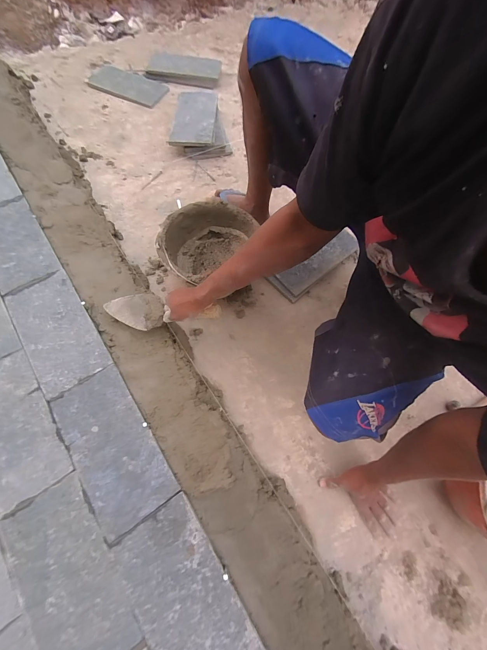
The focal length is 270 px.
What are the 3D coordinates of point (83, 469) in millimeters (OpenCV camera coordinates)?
(-316, 283, 558)

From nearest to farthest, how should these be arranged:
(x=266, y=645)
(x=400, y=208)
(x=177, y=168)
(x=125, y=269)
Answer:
(x=400, y=208) < (x=266, y=645) < (x=125, y=269) < (x=177, y=168)

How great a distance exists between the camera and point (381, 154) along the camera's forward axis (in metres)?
0.206

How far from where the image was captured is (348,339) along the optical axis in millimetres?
424

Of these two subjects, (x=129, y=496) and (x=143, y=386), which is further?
(x=143, y=386)

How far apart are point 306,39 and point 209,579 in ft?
3.010

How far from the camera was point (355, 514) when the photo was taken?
2.012ft

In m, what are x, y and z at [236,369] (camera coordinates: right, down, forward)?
(-0.018, 0.113, 0.718)

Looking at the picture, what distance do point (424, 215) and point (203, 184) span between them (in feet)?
2.933

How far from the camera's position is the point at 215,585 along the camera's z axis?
50.5cm

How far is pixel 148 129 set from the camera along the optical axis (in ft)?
3.487

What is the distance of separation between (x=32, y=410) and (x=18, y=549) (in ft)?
0.785

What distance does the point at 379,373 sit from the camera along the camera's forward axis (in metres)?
0.384

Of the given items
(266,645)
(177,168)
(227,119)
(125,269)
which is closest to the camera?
(266,645)

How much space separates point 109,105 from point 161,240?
91.0cm

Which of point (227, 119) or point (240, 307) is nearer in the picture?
point (240, 307)

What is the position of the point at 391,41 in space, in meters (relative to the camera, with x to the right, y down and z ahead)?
(0.093, -0.179, 0.165)

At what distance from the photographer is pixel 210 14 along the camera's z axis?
1429 mm

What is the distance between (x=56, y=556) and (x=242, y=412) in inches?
16.67

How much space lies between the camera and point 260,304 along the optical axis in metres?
0.789

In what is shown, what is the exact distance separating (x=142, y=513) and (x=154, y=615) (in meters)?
0.152

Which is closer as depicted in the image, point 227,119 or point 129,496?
point 129,496

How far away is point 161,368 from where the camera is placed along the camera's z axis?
2.138 ft
